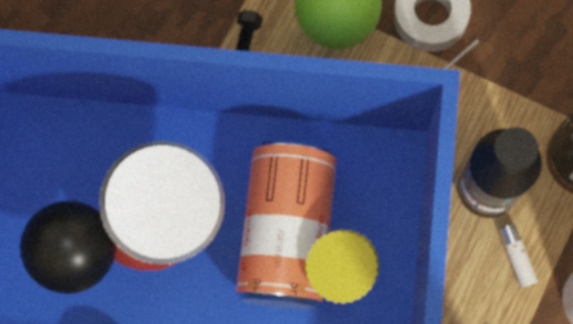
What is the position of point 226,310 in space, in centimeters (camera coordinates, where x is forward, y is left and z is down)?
(72.1, 4.8, 11.9)

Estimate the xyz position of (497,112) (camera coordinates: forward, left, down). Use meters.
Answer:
(0.752, -0.176, -0.041)

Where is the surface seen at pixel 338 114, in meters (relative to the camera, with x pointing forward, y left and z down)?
(0.730, -0.042, -0.038)

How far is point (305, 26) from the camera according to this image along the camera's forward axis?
0.736 m

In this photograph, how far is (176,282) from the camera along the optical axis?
28.69 inches

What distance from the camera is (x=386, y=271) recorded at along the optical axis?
2.366ft

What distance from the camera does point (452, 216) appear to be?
73.2 cm

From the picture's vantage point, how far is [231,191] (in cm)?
74.5

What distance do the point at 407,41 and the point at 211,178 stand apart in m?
0.237

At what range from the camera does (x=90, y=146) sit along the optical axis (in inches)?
29.98

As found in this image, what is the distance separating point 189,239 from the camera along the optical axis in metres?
0.623

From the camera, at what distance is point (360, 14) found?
0.720 meters

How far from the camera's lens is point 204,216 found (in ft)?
2.055
